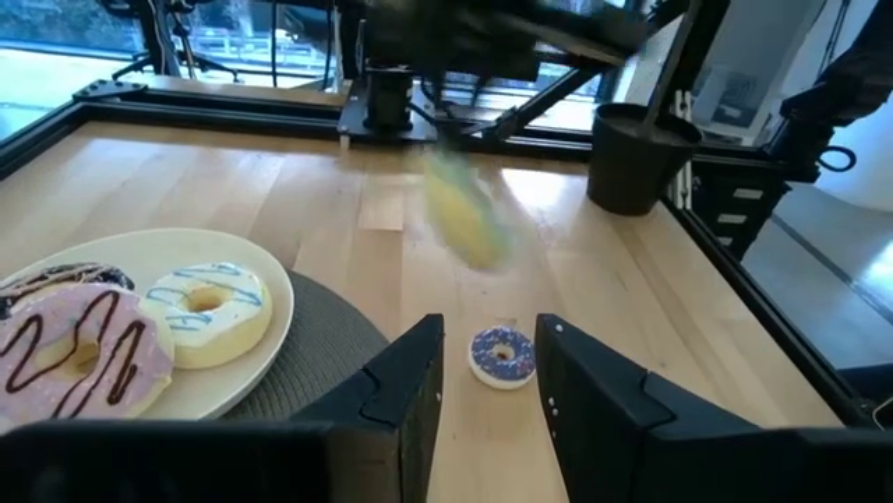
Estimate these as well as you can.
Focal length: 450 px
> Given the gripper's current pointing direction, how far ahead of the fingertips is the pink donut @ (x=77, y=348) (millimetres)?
110
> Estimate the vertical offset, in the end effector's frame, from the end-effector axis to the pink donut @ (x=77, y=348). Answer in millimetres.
down: 72
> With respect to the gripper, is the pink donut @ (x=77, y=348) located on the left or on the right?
left
